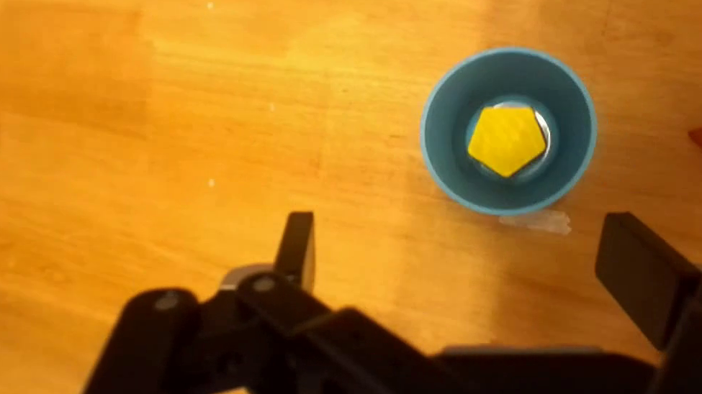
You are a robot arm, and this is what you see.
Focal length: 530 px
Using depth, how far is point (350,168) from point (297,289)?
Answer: Approximately 0.240 m.
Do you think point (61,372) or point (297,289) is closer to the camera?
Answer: Point (297,289).
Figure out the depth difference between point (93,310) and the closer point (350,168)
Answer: Approximately 0.078 m.
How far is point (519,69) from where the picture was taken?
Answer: Approximately 0.251 m.
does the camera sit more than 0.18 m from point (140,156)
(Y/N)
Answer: Y.
